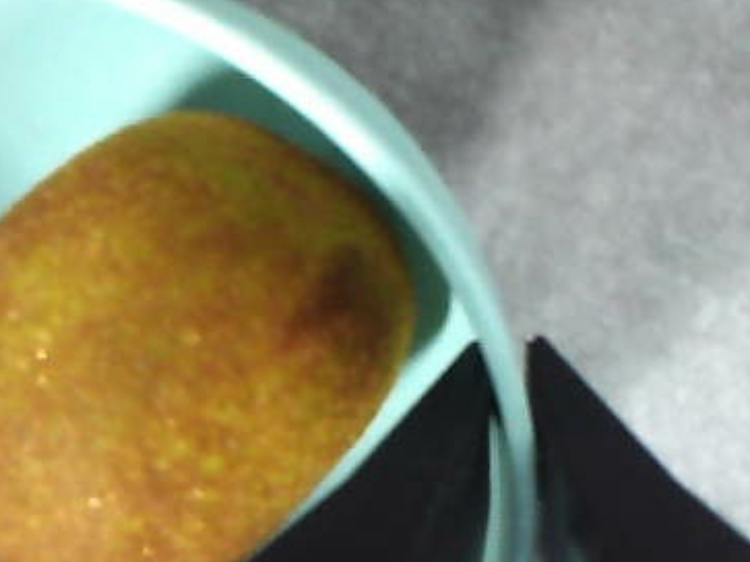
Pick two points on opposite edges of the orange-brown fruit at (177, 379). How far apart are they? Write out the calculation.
True span ≈ 4.8 cm
Endpoints: (0, 219), (305, 494)
Span in the image = √((305 − 0)² + (494 − 219)²) = 411 px
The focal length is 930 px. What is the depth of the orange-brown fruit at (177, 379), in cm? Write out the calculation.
Depth = focal length × true span ÷ span in the image = 930 × 4.8 ÷ 411 = 10.9 cm
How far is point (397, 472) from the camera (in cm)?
8.8
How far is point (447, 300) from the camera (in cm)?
14.0
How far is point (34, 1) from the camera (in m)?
0.12
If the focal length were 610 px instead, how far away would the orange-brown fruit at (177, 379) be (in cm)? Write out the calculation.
Depth = focal length × true span ÷ span in the image = 610 × 4.8 ÷ 411 = 7.1 cm
